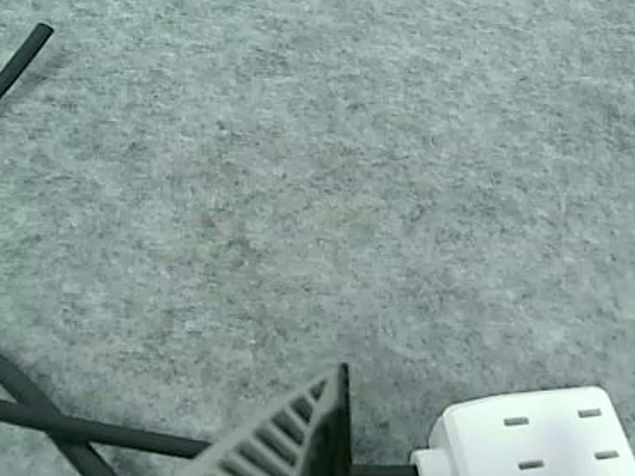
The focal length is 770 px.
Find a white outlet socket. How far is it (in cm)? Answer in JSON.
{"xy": [536, 456], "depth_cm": 19.1}
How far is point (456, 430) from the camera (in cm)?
19.2
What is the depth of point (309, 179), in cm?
25.4
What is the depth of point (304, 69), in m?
0.289
